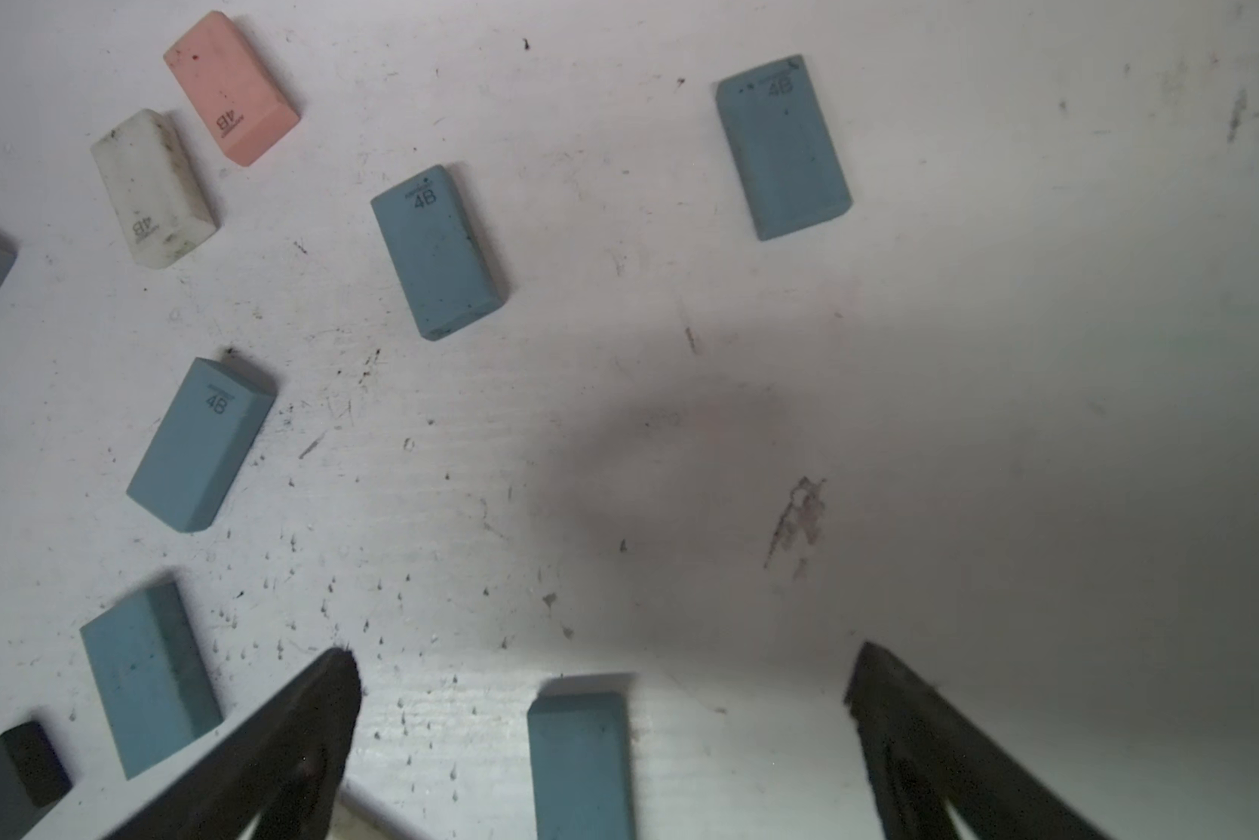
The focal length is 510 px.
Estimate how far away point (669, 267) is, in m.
0.152
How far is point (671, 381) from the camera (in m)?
0.148
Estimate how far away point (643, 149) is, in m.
0.157
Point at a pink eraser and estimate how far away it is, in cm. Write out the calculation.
Pixel: (224, 79)
Edge pixels: (189, 31), (270, 147)
Size in pixels = √((270 − 189)² + (147 − 31)²) = 141 px
Actual size ≈ 4.7 cm
Depth = focal length × actual size ÷ size in pixels = 510 × 4.7 ÷ 141 = 17.0 cm
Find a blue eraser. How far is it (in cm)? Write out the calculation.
Pixel: (777, 133)
Edge pixels: (754, 69), (808, 225)
Size in pixels = √((808 − 754)² + (225 − 69)²) = 165 px
Actual size ≈ 4.6 cm
Depth = focal length × actual size ÷ size in pixels = 510 × 4.6 ÷ 165 = 14.2 cm
